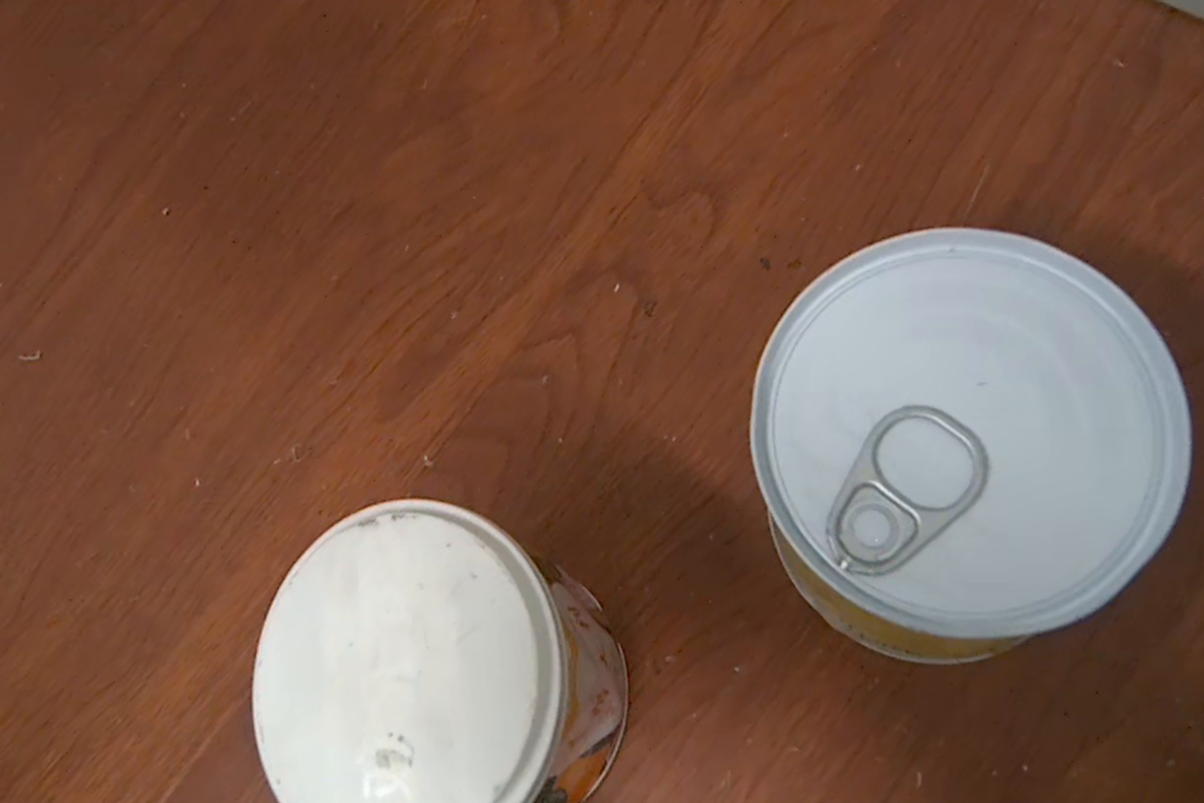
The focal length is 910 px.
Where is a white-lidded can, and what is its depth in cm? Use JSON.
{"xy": [969, 398], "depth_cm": 17.3}
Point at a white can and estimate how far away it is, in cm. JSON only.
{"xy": [440, 661], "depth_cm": 17.4}
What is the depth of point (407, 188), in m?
0.304
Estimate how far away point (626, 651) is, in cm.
23.8
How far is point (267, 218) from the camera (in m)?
0.319
